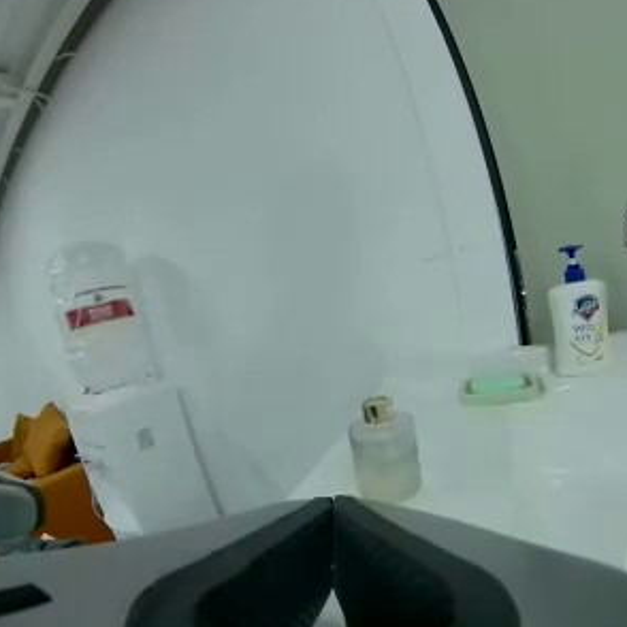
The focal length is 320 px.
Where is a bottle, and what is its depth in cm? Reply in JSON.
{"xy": [382, 451], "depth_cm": 29.0}
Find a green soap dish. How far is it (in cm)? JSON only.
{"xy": [500, 387], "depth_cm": 47.5}
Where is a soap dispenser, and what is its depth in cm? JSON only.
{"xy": [574, 316], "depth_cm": 42.1}
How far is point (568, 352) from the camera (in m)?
0.437
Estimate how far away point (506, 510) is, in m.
0.257
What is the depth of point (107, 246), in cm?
91.1
